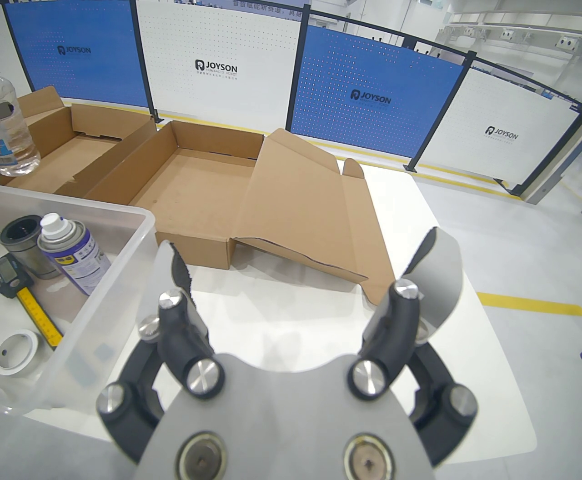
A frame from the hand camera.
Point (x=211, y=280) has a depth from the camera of 30.3 cm.
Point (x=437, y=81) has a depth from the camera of 187.9 cm.
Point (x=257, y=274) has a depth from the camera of 32.2 cm.
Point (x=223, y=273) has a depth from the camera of 31.3 cm.
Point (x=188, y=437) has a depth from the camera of 4.7 cm.
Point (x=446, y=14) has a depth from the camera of 242.1 cm.
